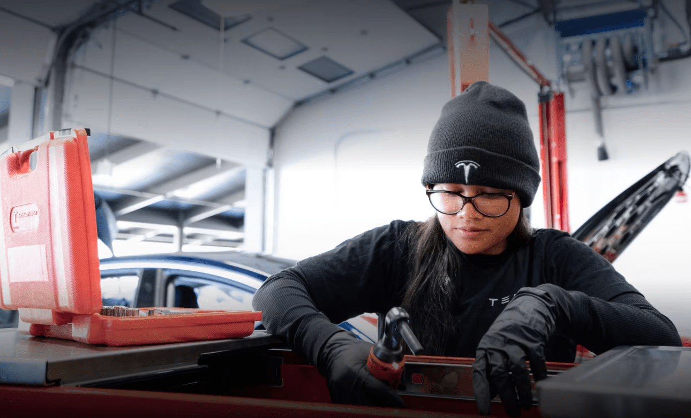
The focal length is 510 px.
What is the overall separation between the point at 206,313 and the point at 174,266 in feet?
6.88

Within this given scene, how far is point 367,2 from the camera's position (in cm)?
316

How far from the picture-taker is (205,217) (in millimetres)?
4035

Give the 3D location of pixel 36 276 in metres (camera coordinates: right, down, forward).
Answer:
(-0.49, 0.11, 0.81)

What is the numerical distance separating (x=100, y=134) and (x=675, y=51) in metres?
3.55

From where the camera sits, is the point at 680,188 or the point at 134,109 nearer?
the point at 680,188

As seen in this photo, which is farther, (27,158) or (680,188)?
(680,188)

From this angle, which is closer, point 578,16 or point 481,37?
point 481,37

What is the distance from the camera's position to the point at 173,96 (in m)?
3.75

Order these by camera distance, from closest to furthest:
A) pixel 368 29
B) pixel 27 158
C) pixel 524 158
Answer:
pixel 27 158
pixel 524 158
pixel 368 29

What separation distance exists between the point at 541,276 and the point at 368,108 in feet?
8.35

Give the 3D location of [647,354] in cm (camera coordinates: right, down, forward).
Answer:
(37, 18, 63)

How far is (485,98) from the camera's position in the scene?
1.23 meters

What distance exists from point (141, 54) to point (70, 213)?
3.23m

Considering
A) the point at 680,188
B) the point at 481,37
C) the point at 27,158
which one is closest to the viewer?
the point at 27,158

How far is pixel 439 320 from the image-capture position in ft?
3.90

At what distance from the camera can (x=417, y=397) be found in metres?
0.79

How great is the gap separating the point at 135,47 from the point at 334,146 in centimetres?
155

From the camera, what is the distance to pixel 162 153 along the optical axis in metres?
3.76

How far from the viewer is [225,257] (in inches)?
118

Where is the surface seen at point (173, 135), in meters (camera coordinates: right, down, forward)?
(-1.25, -0.54, 3.73)

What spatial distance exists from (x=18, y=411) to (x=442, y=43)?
316cm

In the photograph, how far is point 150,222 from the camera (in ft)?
12.9
